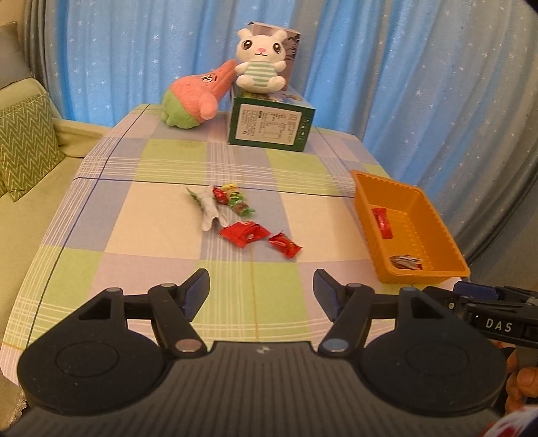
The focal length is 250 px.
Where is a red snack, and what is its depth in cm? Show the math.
Position in the image: (281, 241)
Opposite edges: (274, 235), (296, 253)
Size in the image = √((296 − 274)² + (253 − 235)²) = 28 px
Real size ≈ 4.4 cm
Depth = focal length × real size / size in the image = 250 × 4.4 / 28 = 39.3 cm
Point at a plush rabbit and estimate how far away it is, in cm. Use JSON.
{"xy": [262, 53], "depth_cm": 51.5}
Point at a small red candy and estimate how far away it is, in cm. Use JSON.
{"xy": [382, 217], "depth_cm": 46.4}
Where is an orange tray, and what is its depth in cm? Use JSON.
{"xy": [421, 234], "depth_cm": 49.1}
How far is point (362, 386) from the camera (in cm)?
4.4
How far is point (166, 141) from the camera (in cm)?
56.9
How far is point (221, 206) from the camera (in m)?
0.444
